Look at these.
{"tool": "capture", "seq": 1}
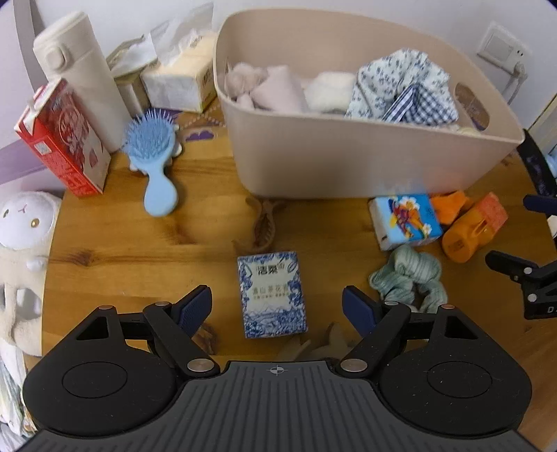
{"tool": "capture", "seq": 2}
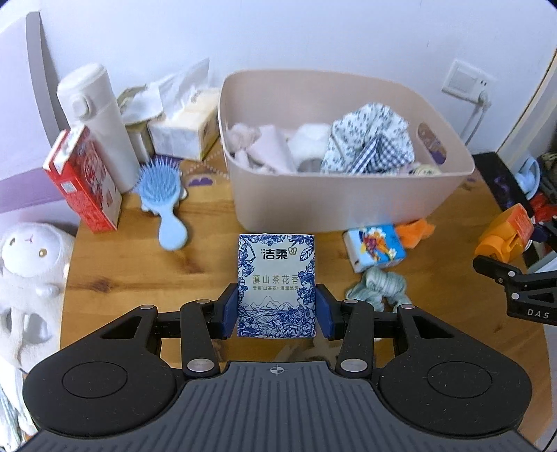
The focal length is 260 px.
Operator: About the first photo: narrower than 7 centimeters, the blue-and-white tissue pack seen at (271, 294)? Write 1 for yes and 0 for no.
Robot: 1
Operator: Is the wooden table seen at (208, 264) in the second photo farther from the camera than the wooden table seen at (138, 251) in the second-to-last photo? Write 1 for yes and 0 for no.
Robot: 1
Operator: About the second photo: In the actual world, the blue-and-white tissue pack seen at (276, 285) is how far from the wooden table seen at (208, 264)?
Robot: 16.1 centimeters
